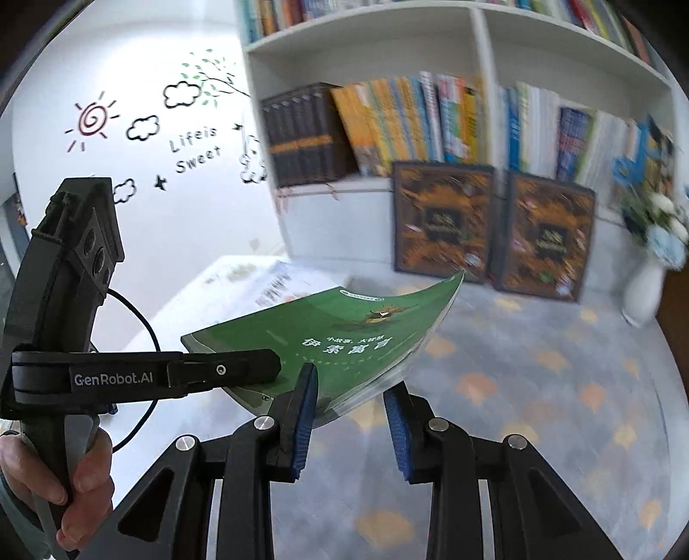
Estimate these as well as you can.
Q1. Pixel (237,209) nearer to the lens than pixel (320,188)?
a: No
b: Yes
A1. a

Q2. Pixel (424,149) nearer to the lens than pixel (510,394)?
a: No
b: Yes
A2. a

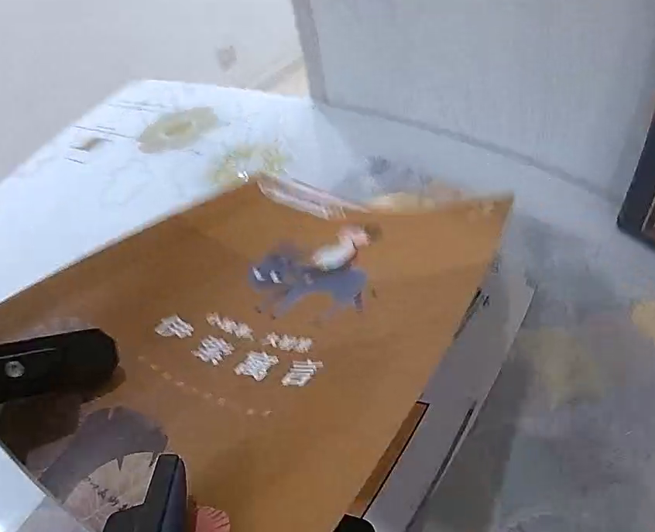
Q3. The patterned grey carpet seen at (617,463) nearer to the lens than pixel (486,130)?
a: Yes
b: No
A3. a

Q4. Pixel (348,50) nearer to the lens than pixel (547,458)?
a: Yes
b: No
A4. b

